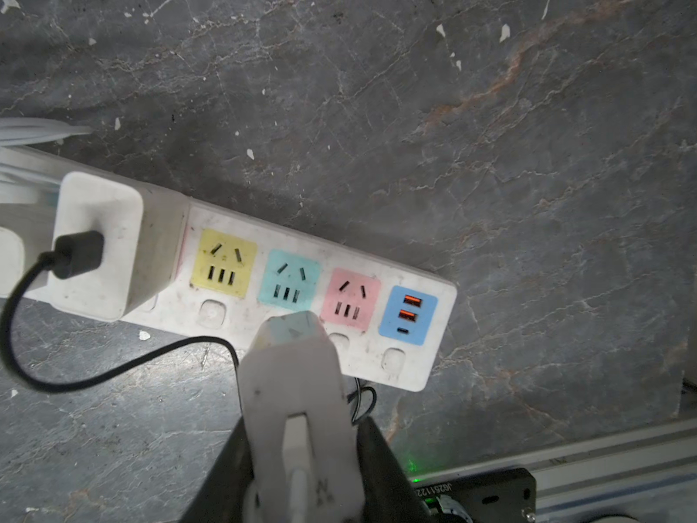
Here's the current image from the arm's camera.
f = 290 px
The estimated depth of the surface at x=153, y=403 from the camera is 20.2 centimetres.
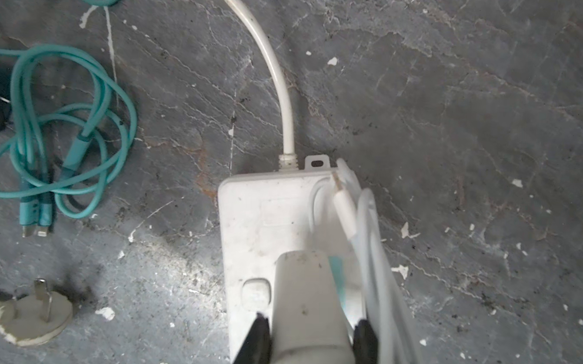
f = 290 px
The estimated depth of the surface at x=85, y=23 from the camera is 19.7 centimetres.
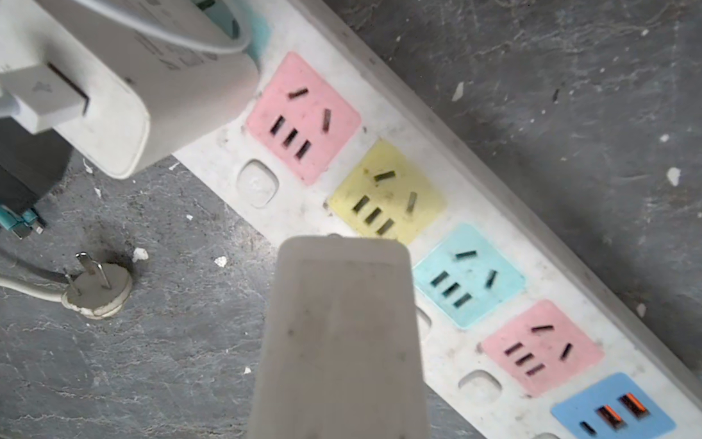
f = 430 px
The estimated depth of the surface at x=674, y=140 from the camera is 16.0 centimetres.
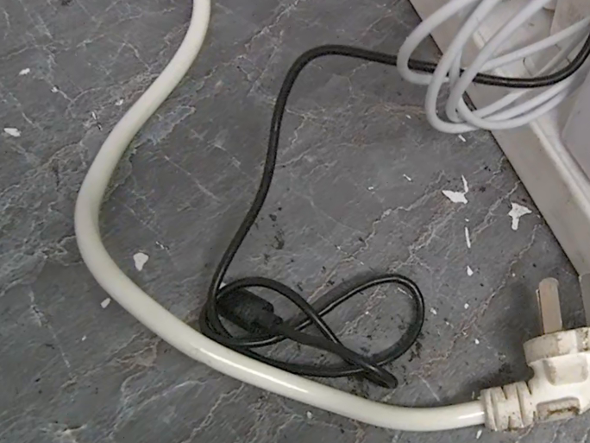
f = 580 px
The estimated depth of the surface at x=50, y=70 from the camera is 26.0 centimetres.
